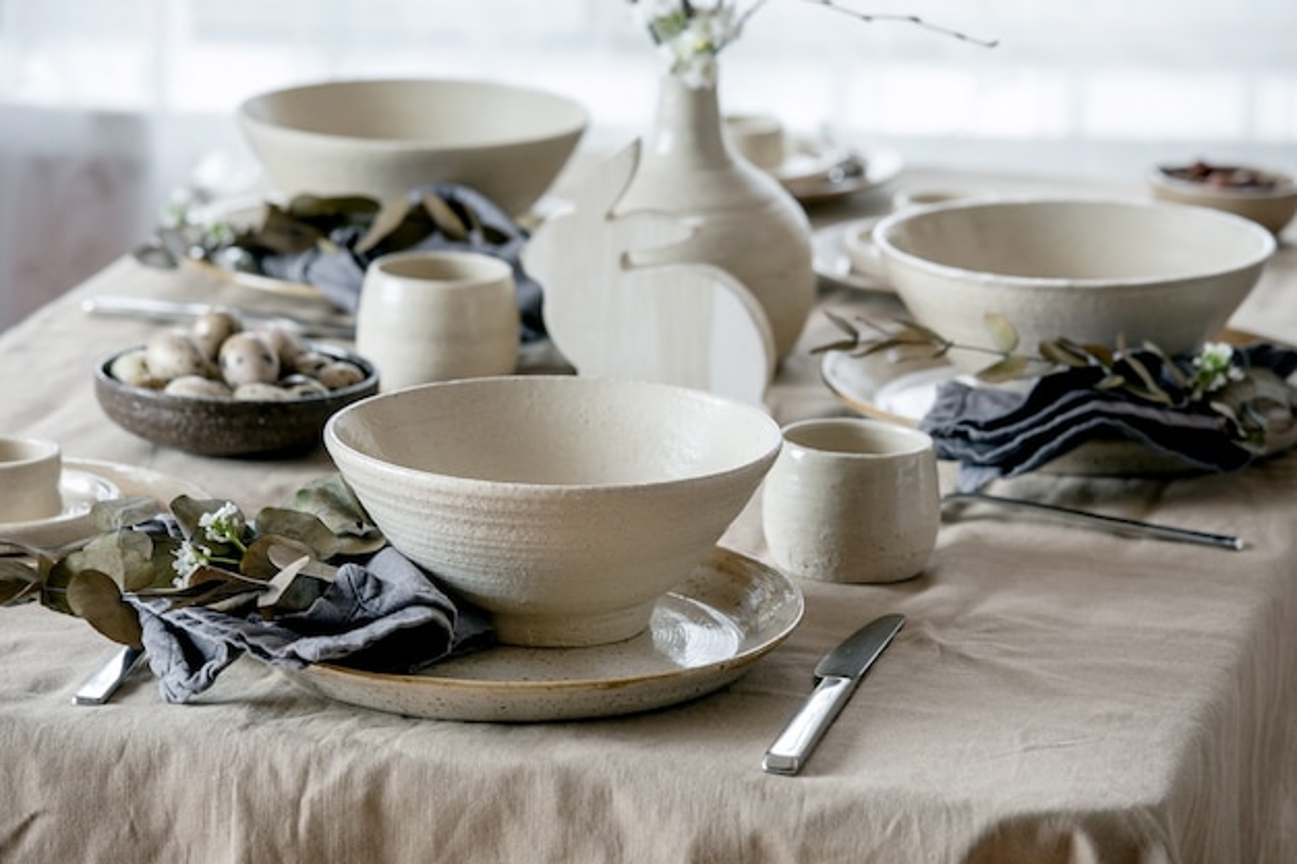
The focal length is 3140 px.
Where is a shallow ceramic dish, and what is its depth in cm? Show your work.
Position in the image: (610, 672)
Endpoints: (299, 680), (800, 614)
Size in pixels = sqrt((800 - 299)^2 + (680 - 614)^2) = 505 px
True size: about 25.4 cm
Depth = focal length * true size / size in pixels = 3140 * 25.4 / 505 = 157.9 cm
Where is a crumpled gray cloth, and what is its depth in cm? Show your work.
Position in the image: (318, 635)
Endpoints: (148, 651), (475, 610)
Size in pixels = sqrt((475 - 148)^2 + (651 - 610)^2) = 330 px
True size: about 16.3 cm
Depth = focal length * true size / size in pixels = 3140 * 16.3 / 330 = 155.1 cm
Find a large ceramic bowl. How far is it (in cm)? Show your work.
Position in the image: (554, 492)
Endpoints: (342, 475), (744, 500)
Size in pixels = sqrt((744 - 342)^2 + (500 - 475)^2) = 403 px
True size: about 20.3 cm
Depth = focal length * true size / size in pixels = 3140 * 20.3 / 403 = 158.2 cm
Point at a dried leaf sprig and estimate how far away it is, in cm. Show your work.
Position in the image: (1094, 357)
Endpoints: (838, 328), (1273, 398)
Size in pixels = sqrt((1273 - 838)^2 + (398 - 328)^2) = 441 px
True size: about 27.6 cm
Depth = focal length * true size / size in pixels = 3140 * 27.6 / 441 = 196.5 cm
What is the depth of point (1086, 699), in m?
1.580
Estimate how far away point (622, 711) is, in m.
1.540
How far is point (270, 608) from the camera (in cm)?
157.8
